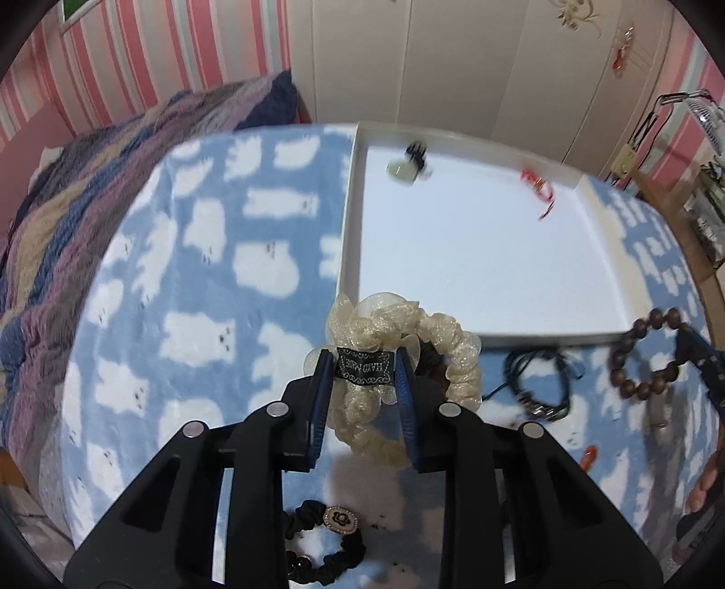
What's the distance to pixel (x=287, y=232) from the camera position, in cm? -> 23.9 cm.
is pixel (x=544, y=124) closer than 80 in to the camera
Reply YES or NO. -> YES.
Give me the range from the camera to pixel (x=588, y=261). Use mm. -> 252 mm.
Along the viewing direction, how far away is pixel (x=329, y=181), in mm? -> 274 mm.
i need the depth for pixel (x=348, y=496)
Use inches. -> 5.8 in.
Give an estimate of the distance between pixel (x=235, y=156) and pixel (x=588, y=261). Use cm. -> 44.8 cm.
